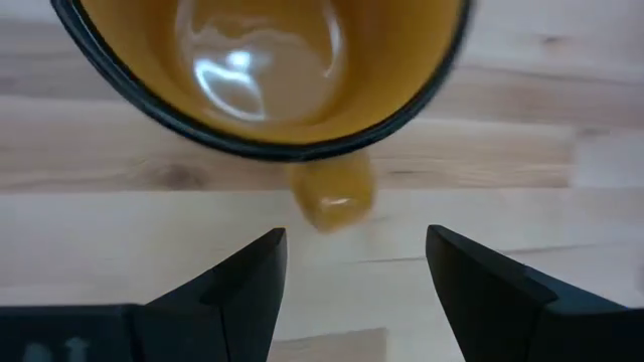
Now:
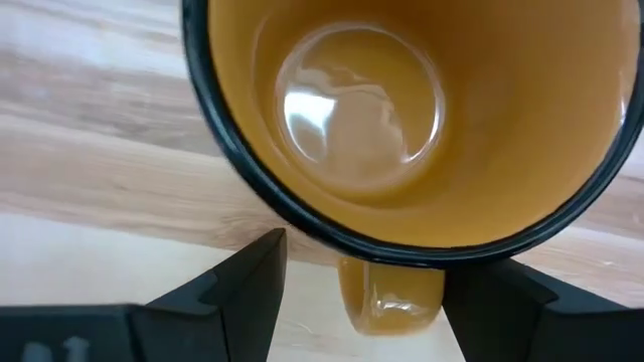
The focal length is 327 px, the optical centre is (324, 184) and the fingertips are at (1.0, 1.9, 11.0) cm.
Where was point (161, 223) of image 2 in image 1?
[63, 176]
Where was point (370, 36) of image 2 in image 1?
out of view
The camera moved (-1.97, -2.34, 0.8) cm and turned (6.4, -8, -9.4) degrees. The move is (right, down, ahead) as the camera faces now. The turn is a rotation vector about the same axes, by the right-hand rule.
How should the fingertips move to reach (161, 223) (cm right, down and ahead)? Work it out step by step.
In image 1: (63, 176)
Lens distortion: small
With the camera's turn undone = (63, 176) rotated by (-6.4, 8, 9.4) degrees = (133, 176)
Shift in y = 176 - 223 = -47 px
Pixels from centre = 176 - 184 = -8 px
Depth = (focal length * move down - pixels from centre * move ahead) / shift = (327 * (-2.34) - (-8) * 0.8) / (-47) = (-765.18 - (-6.4)) / (-47) = -758.78 / (-47) = 16.1 cm
Right of the camera = (x - centre x) * depth / focal length = (161 - 324) * 16.1 / 327 = -8.0 cm
Down from the camera = (y - centre y) * depth / focal length = (223 - 184) * 16.1 / 327 = 1.9 cm
From the fingertips = (right, down, depth) - fingertips = (-8.0, 1.9, 16.1) - (1.0, 1.9, 11.0) = (-9.0, 0.0, 5.1) cm
If I closed now, would that point be between the fingertips? no
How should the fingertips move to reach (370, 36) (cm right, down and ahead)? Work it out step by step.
In image 1: out of view, so can't triangulate
Estimated depth: about 15.7 cm
Right of the camera = (x - centre x) * depth / focal length = (370 - 324) * 15.7 / 327 = 2.2 cm
Down from the camera = (y - centre y) * depth / focal length = (36 - 184) * 15.7 / 327 = -7.1 cm
From the fingertips = (right, down, depth) - fingertips = (2.2, -7.1, 15.7) - (1.0, 1.9, 11.0) = (1.2, -9.0, 4.7) cm
If I closed now, would that point be between the fingertips? no
